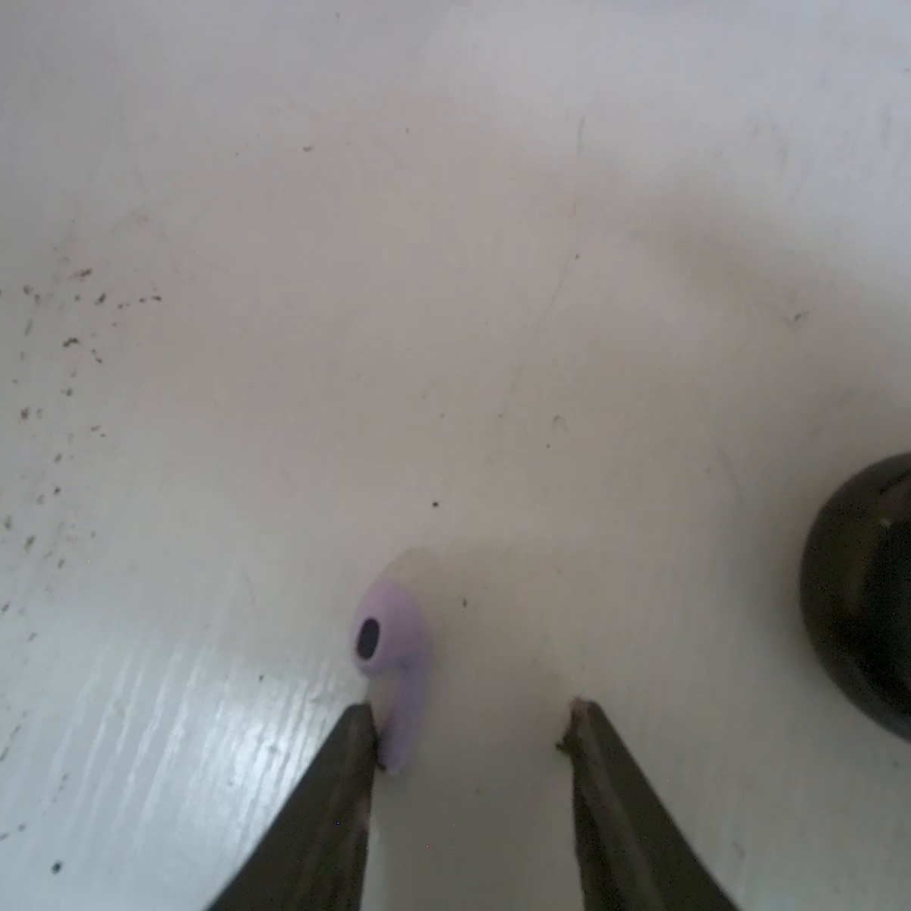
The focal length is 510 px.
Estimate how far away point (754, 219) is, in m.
0.108
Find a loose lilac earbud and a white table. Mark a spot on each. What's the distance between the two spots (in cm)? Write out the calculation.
Loose lilac earbud: at (392, 646), depth ≈ 9.8 cm
White table: at (278, 316), depth ≈ 10.4 cm
Difference across the image ≈ 6.5 cm
Depth difference = 10.4 - 9.8 = 0.6 cm
Distance = √(difference across the image² + depth difference²) = √(6.5² + 0.6²) = 6.5 cm
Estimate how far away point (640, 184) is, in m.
0.109
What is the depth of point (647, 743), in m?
0.097
